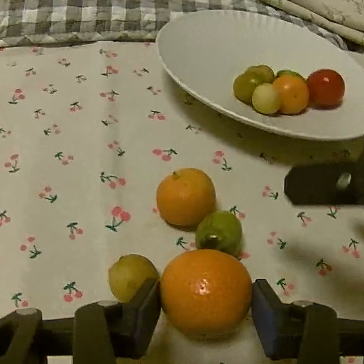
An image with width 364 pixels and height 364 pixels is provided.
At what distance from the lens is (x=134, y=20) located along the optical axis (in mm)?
357

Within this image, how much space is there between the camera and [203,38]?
13.73 inches

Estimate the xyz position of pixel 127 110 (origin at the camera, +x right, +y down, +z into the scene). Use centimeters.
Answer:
(-4.5, -5.8, 29.7)

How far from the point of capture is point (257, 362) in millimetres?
176

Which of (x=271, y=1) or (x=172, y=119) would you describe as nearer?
(x=172, y=119)

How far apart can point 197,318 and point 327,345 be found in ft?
0.22

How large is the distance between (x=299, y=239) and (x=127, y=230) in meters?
0.11

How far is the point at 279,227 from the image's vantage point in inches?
9.50

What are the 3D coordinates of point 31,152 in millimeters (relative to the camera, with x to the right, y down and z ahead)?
(-108, -22, 250)

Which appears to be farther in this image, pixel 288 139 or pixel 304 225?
pixel 288 139

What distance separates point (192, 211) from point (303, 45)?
26.1 cm

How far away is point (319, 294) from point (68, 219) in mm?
160

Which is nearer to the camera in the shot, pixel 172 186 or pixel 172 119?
pixel 172 186

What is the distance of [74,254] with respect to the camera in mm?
205

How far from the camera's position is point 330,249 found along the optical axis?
23.2 cm

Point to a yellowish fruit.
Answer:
[132, 276]

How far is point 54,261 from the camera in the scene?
0.656 feet

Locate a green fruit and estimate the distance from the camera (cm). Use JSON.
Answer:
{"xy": [219, 232], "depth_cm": 20.3}

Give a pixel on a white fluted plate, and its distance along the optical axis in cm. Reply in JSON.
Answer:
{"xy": [202, 59], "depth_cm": 33.5}

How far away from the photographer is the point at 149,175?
0.833 ft
